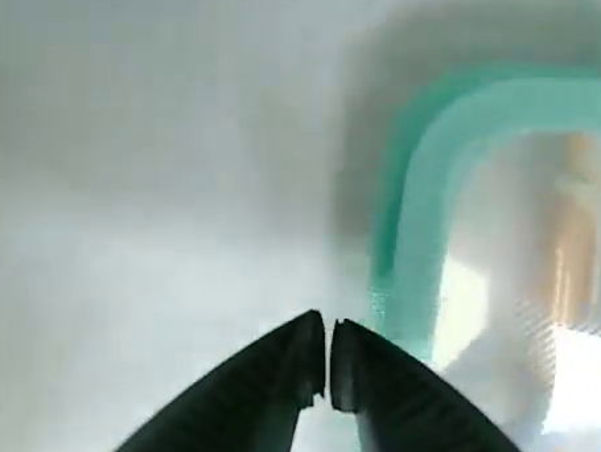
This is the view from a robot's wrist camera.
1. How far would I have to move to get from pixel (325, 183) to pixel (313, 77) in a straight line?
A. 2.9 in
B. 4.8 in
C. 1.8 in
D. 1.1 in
D.
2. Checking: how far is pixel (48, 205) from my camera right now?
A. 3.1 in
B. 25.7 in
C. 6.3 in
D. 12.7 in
C.
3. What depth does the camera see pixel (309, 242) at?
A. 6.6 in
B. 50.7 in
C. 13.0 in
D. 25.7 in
A.
